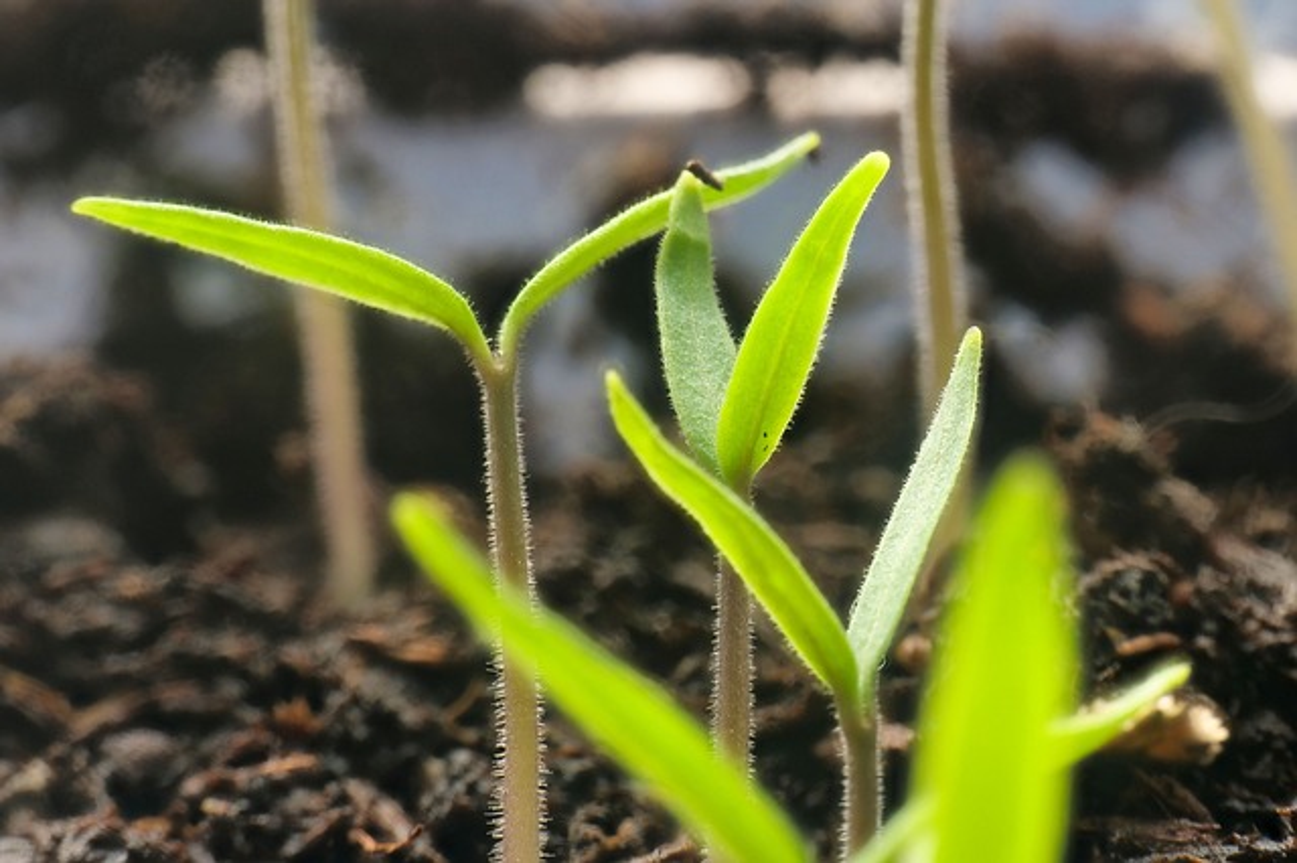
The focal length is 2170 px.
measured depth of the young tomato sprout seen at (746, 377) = 124 mm.
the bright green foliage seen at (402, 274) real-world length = 44 mm.
